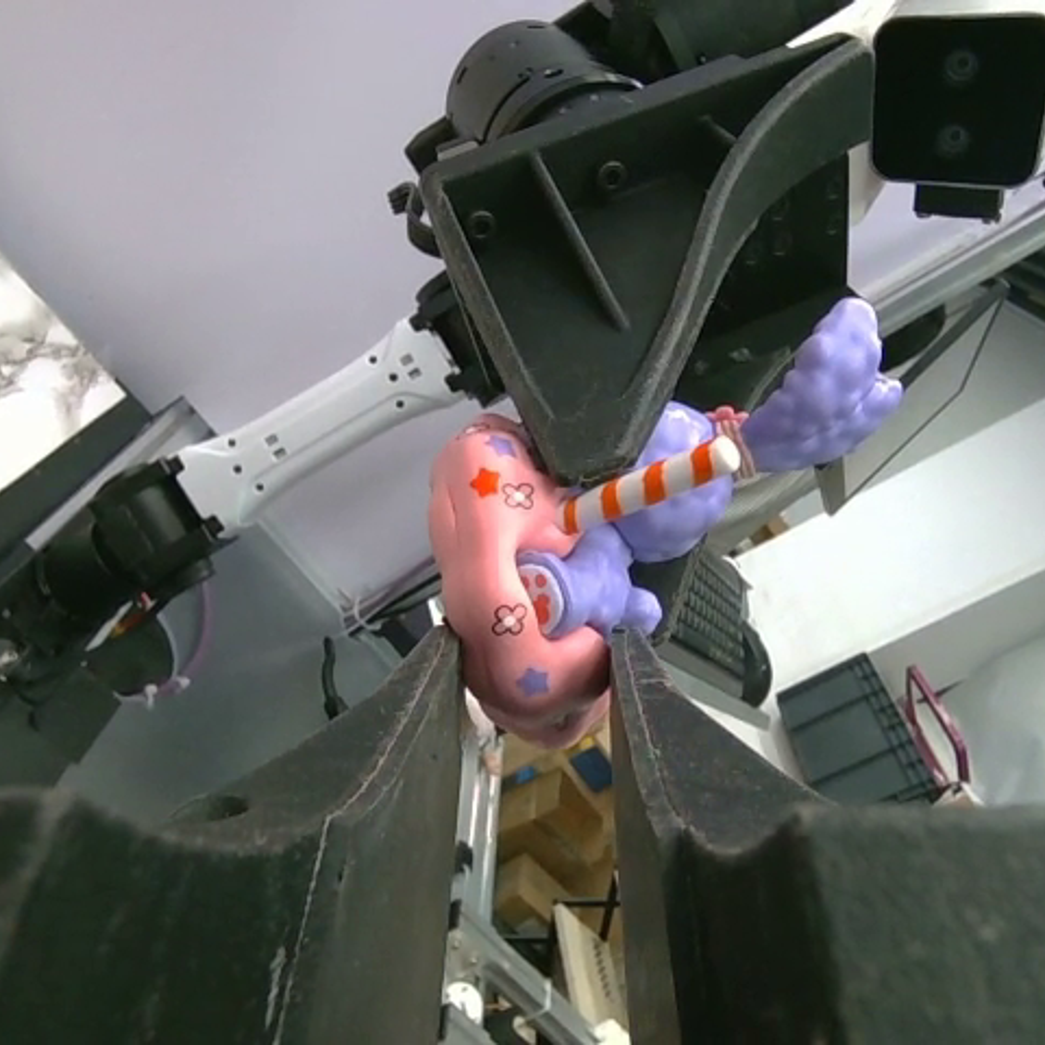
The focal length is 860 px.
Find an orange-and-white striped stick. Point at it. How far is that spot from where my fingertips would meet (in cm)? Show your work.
Where the fingertips would meet: at (537, 640), depth: about 14.9 cm
Orange-and-white striped stick: at (656, 480), depth: about 15.1 cm
Forward = object depth - fingertip depth = 15.1 - 14.9 = 0.2 cm
Right of the fingertips: about 2.1 cm
Down from the fingertips: about -2.8 cm
Straight-line distance = sqrt(forward^2 + right^2 + down^2) = sqrt(0.2^2 + 2.1^2 + (-2.8)^2) = 3.5 cm
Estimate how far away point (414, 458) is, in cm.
89.1
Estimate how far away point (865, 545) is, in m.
3.21
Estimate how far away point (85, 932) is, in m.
0.04
